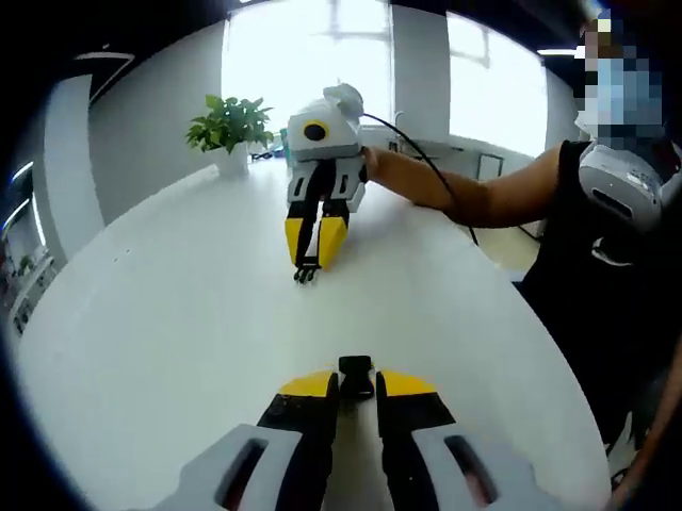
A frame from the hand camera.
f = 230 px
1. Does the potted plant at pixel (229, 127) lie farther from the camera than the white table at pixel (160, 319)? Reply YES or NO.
YES
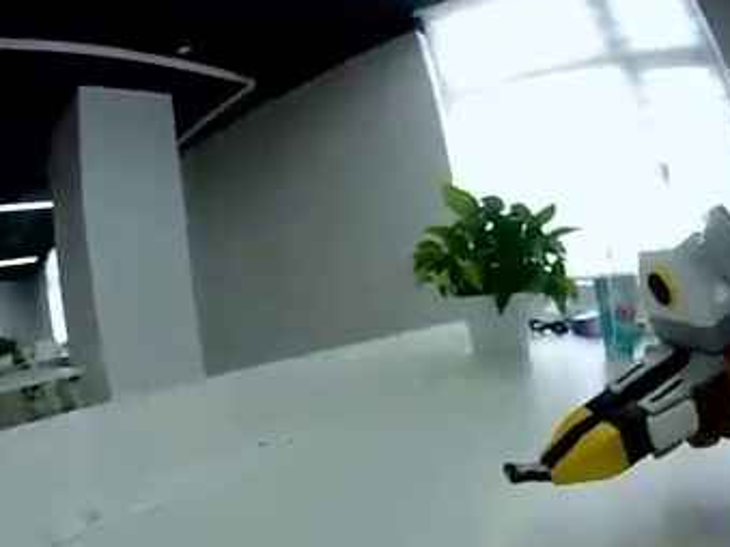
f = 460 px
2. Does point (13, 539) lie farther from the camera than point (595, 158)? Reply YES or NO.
NO
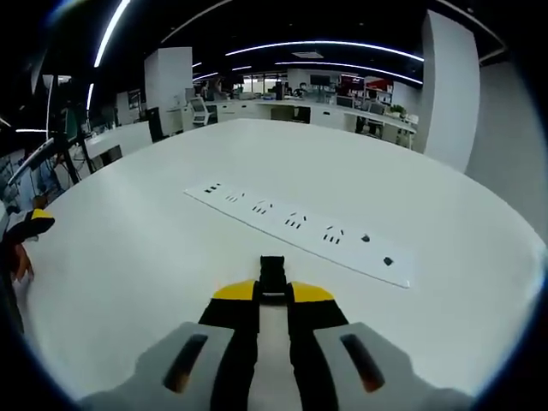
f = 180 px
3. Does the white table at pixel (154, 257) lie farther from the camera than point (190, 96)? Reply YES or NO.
NO
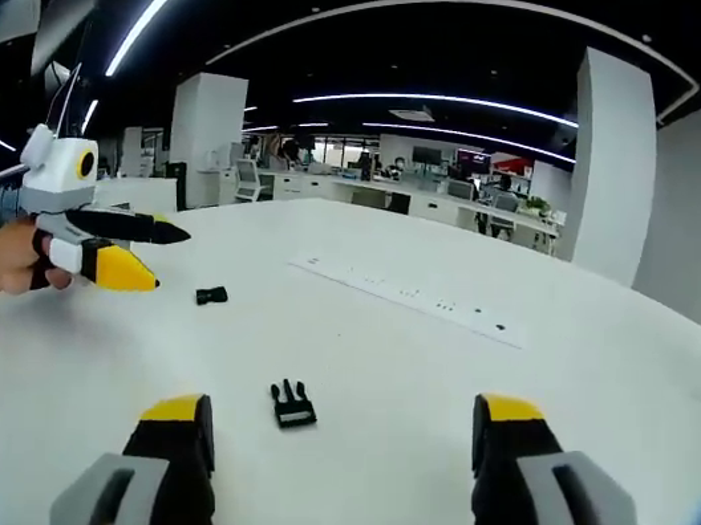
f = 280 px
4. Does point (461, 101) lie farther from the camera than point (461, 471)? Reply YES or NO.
YES
